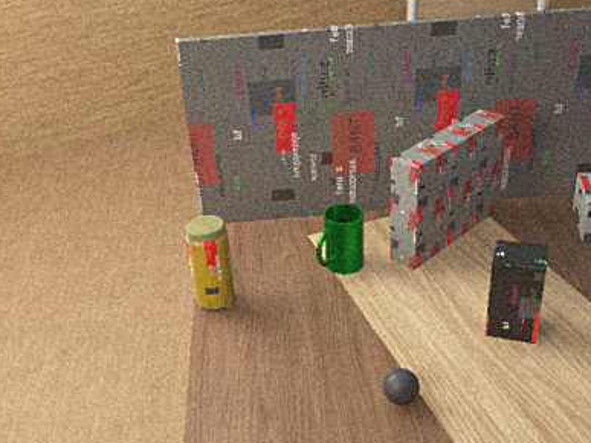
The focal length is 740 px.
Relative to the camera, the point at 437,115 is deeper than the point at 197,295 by thirty-two centimetres.
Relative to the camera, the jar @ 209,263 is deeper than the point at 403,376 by seventeen centimetres.
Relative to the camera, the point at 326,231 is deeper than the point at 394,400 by twenty-five centimetres.
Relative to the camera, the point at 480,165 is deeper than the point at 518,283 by twenty-seven centimetres.
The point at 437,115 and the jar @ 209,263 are sixty-three centimetres apart.
